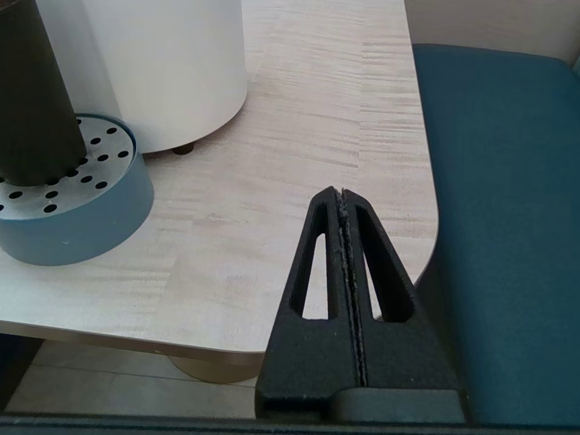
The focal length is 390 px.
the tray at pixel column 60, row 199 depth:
262 mm
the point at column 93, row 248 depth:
280 mm
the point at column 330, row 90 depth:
440 mm
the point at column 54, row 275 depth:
276 mm
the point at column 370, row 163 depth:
354 mm
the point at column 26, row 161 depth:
257 mm
